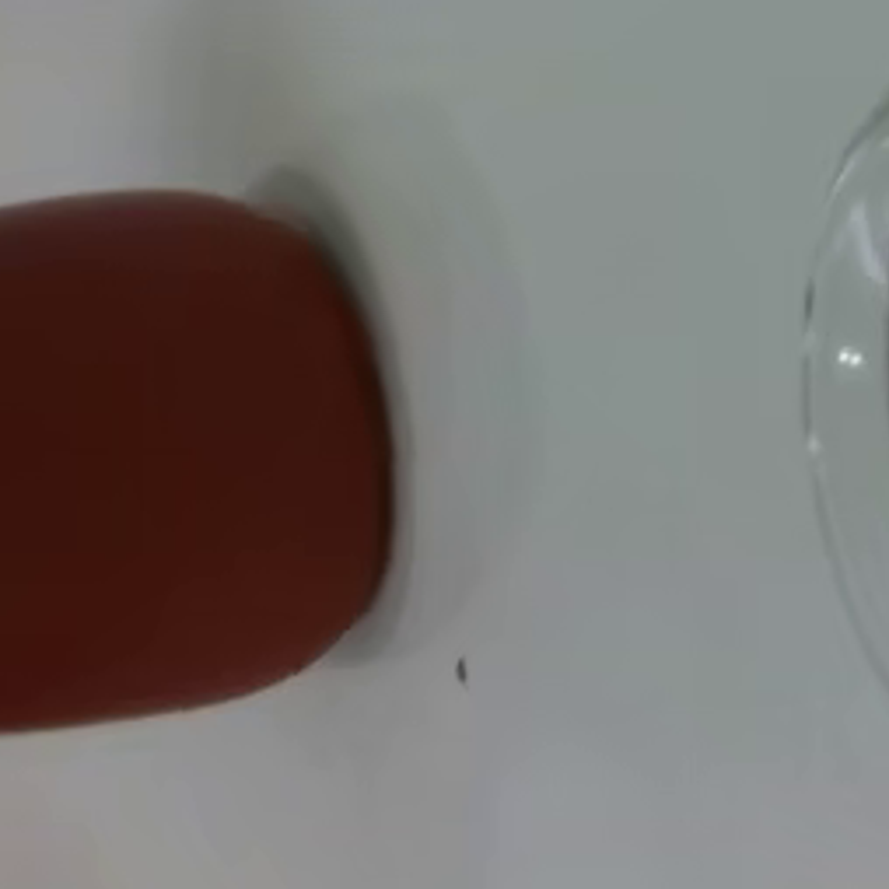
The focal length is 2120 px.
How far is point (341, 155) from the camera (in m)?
0.37
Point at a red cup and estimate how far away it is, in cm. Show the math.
Position in the image: (78, 435)
Edges: (45, 205), (109, 719)
Size in the image = √((109 − 45)² + (719 − 205)²) = 518 px
Physical size ≈ 8.7 cm
Depth = focal length × physical size ÷ size in the image = 2120 × 8.7 ÷ 518 = 35.6 cm
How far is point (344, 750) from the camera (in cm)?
40.1
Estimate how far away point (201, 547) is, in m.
0.34
